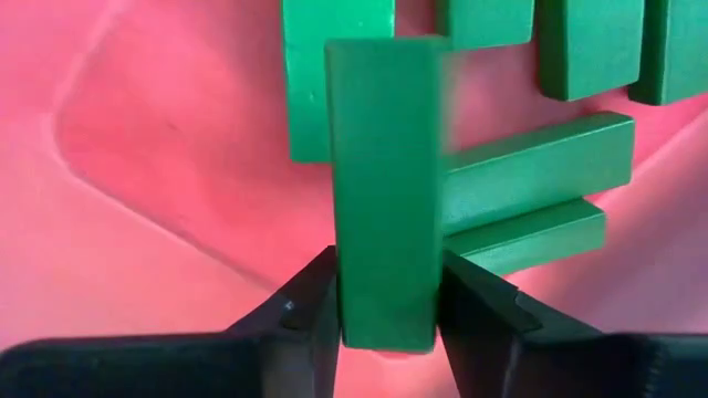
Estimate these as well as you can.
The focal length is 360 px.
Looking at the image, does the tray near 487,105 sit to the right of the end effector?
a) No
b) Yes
b
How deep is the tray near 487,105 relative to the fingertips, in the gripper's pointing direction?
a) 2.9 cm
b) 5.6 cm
a
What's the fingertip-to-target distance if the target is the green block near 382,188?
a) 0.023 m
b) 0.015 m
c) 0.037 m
c
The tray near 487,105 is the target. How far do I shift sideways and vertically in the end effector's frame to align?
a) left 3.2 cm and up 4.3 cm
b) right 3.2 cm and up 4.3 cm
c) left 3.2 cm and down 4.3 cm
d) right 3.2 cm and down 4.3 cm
b
